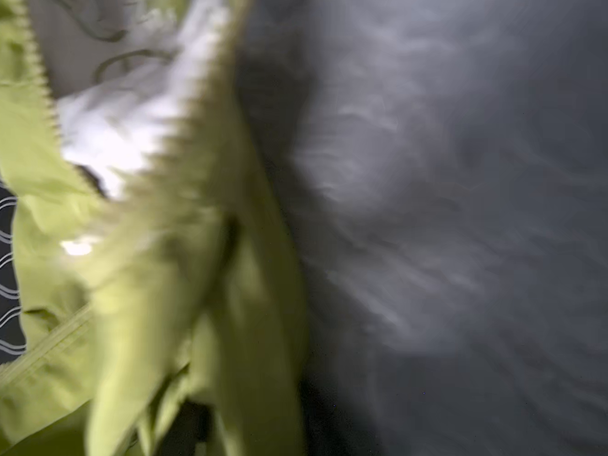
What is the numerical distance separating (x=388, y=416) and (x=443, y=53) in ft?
0.237

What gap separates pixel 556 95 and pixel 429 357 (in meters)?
0.047

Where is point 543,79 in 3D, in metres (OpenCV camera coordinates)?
(0.034, -0.021, 0.053)

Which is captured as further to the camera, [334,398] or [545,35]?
[334,398]

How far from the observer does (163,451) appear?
62mm

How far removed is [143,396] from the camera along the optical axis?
0.071 m

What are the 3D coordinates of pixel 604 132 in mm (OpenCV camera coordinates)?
(39, -12, 50)

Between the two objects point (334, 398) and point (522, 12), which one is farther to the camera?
point (334, 398)

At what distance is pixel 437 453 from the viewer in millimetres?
69

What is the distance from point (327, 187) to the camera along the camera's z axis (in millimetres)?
83

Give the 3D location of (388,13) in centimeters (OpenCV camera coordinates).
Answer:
(1.6, -4.0, 6.5)

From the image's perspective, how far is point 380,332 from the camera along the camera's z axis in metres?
0.076

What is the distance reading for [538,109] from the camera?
0.054m

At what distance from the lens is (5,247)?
15.91 inches

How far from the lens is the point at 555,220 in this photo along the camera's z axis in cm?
5.4

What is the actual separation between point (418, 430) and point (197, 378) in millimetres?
49

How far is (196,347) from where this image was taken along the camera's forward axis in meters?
0.069

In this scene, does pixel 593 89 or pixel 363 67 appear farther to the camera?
pixel 363 67

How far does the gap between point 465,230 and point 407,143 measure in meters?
0.019
